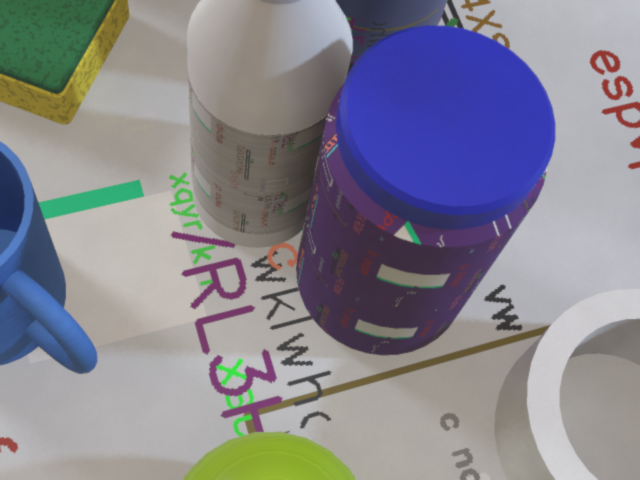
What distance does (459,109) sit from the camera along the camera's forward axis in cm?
31.8

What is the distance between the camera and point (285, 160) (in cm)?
37.5

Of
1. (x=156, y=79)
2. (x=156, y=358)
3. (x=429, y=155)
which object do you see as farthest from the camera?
(x=156, y=79)

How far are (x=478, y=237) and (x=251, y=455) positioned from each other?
11.1 cm

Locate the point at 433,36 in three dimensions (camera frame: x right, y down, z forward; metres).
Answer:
(0.038, -0.068, 0.328)

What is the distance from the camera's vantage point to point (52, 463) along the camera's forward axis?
40.0 cm

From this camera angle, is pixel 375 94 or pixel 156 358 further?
pixel 156 358

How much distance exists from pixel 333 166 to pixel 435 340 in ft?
0.462

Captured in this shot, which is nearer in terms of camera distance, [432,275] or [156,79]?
[432,275]

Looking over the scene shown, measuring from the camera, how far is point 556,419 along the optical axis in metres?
0.380

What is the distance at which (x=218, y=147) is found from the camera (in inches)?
14.72

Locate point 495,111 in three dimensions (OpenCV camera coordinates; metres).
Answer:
(0.057, -0.042, 0.319)

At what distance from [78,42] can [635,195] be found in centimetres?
27.5

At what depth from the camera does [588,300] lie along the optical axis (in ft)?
1.317

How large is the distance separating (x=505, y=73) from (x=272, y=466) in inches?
6.16

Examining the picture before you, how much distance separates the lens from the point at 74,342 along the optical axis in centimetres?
35.3

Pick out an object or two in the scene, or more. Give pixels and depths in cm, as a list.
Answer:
- mug (39, 266): 37.2 cm

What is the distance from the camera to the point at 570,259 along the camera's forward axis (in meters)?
0.462
